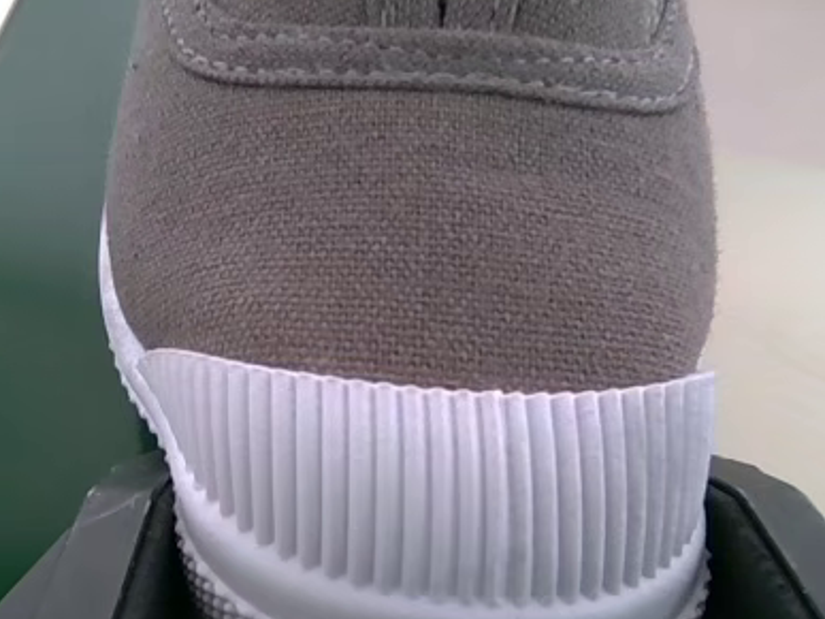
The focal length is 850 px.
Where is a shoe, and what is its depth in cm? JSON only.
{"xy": [410, 244], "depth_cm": 7.1}
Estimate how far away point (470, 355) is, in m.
0.069
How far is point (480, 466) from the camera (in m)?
0.065
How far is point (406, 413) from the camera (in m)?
0.066
